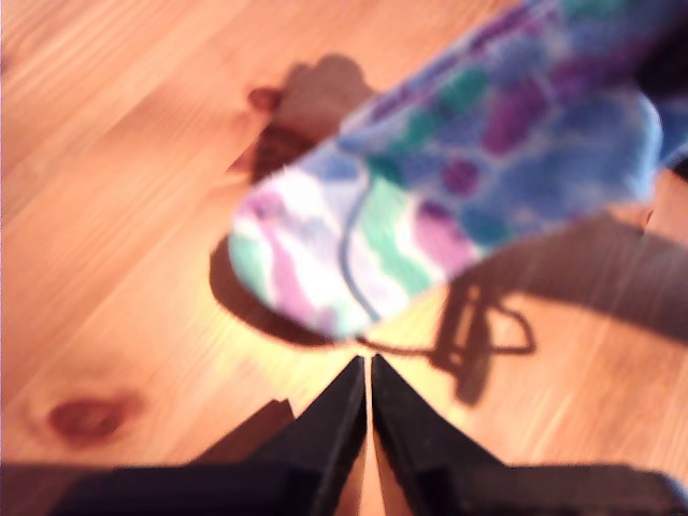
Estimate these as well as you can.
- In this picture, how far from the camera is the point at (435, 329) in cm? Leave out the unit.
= 22.1
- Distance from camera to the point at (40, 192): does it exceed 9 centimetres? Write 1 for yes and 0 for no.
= 1
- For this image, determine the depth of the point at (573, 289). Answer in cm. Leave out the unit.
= 24.6
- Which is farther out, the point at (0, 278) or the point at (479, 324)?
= point at (479, 324)
